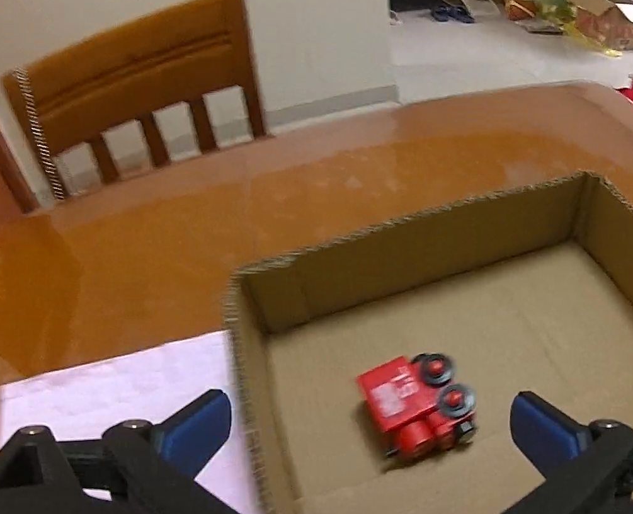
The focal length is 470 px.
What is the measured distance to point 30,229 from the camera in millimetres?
465

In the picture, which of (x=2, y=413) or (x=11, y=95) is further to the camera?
(x=11, y=95)

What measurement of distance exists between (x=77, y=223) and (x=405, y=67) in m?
2.219

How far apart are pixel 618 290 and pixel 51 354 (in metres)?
0.430

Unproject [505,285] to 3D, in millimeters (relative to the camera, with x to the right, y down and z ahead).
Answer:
(126, 18, 295)

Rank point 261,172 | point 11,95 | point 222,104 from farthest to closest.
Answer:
point 222,104, point 11,95, point 261,172

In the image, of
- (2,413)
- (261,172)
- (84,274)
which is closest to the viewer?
(2,413)

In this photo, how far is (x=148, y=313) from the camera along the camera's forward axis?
0.345m

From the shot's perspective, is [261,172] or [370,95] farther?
[370,95]

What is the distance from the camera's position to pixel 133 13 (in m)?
1.553

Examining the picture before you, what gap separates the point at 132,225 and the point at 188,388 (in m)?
0.201

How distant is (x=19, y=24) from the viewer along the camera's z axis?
142.0 cm

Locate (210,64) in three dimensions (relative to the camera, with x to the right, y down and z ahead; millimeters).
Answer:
(-161, -281, 637)

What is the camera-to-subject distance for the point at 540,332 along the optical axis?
265 millimetres

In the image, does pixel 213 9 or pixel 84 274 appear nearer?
pixel 84 274

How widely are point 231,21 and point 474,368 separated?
1.915 feet

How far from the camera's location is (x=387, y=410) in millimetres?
218

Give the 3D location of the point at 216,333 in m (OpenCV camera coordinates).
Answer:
(-0.070, 0.052, 0.318)

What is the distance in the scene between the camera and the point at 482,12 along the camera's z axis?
295.3 centimetres

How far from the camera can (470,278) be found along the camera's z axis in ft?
1.000

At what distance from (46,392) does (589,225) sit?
1.370 ft

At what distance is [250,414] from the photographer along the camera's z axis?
201mm

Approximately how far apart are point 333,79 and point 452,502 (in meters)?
1.994
